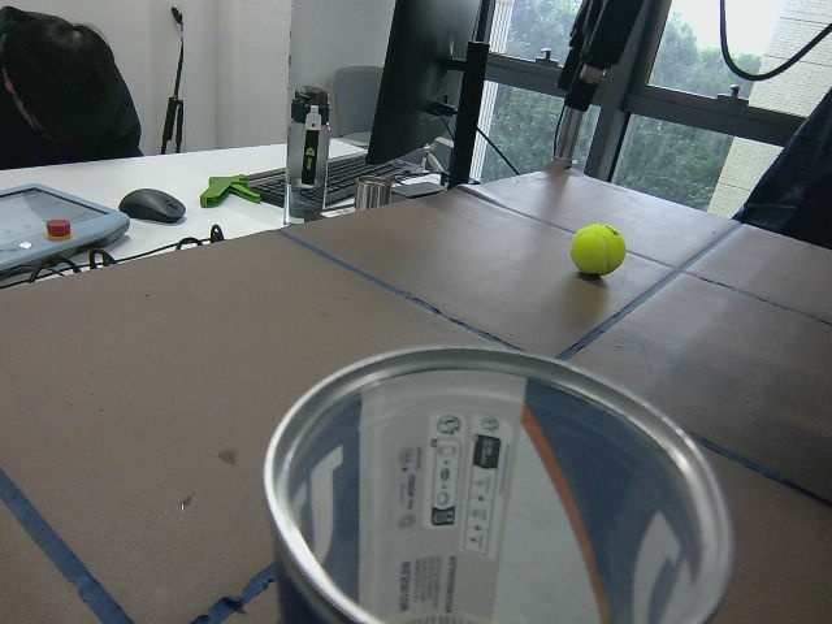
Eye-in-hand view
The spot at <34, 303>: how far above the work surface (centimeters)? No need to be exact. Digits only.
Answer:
0
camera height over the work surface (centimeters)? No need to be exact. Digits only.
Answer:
28
